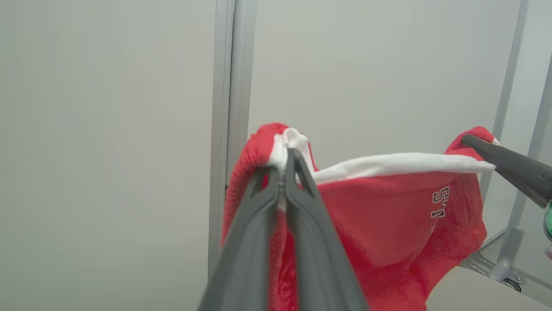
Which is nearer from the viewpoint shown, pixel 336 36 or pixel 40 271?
pixel 40 271

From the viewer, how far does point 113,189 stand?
377mm

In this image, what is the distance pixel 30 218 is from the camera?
34.7 cm

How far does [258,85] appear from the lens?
42.8cm

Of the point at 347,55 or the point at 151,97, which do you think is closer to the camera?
the point at 151,97

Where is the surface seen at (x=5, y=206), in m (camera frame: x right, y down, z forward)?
(-0.342, 0.064, 0.334)

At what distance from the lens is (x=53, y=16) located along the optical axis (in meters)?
0.299

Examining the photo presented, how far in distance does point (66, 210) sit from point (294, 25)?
427mm

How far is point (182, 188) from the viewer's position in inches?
16.63

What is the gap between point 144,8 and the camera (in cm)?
33.2

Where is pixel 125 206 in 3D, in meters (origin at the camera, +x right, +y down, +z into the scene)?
(-0.217, 0.073, 0.389)

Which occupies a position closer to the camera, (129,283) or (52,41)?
(52,41)

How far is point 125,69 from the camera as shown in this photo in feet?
1.124

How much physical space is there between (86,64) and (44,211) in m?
0.200

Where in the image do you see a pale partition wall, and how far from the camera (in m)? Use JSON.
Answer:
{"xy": [78, 115], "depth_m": 0.336}

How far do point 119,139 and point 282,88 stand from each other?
0.839 feet

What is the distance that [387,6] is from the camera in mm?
484

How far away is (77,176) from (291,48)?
0.364 metres
